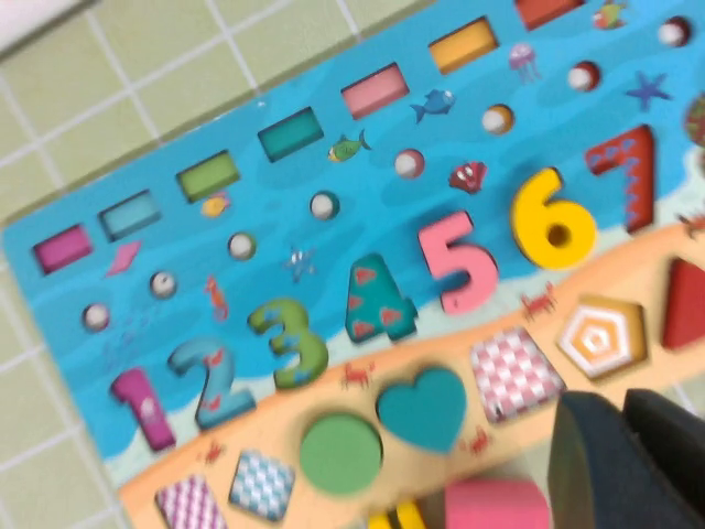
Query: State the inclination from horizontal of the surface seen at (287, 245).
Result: Approx. 2 degrees
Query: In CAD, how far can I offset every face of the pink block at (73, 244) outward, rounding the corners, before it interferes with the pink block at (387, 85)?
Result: Approx. 124 mm
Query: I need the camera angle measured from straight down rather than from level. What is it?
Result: Approx. 6 degrees
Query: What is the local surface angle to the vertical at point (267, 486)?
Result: Approx. 88 degrees
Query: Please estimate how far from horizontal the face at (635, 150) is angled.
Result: Approx. 3 degrees
